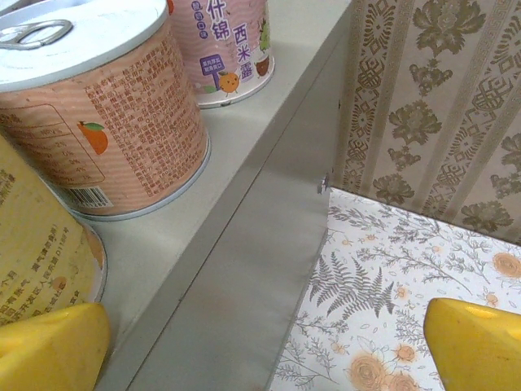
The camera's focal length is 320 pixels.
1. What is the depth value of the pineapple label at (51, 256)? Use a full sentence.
In this image, the depth of the pineapple label at (51, 256) is roughly 8.8cm.
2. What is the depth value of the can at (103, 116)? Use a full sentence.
In this image, the depth of the can at (103, 116) is roughly 9.8cm.
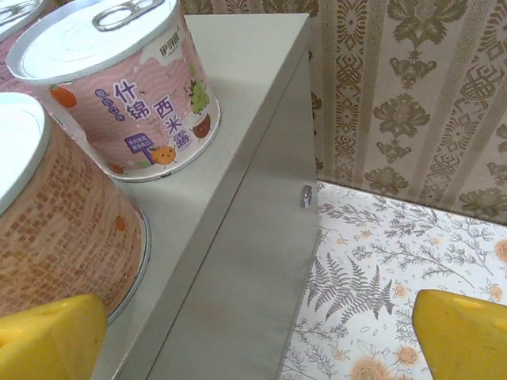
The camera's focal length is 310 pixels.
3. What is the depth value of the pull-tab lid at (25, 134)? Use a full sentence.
In this image, the depth of the pull-tab lid at (25, 134) is roughly 9.0cm.
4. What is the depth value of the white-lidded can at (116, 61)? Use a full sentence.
In this image, the depth of the white-lidded can at (116, 61) is roughly 11.0cm.
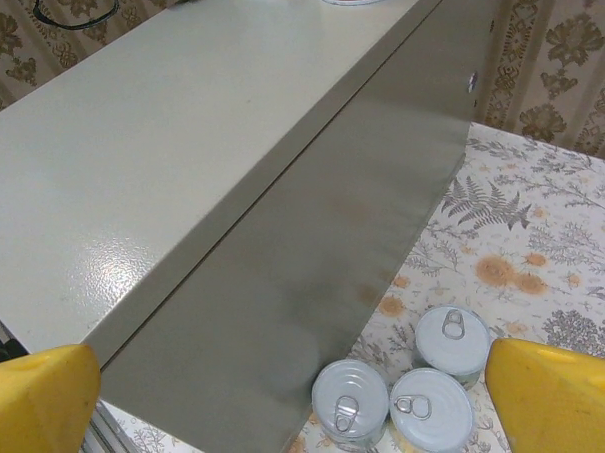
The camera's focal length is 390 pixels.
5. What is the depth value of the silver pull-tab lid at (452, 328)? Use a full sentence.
In this image, the depth of the silver pull-tab lid at (452, 328) is roughly 40.7cm.
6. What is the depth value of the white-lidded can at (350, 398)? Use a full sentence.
In this image, the depth of the white-lidded can at (350, 398) is roughly 37.8cm.
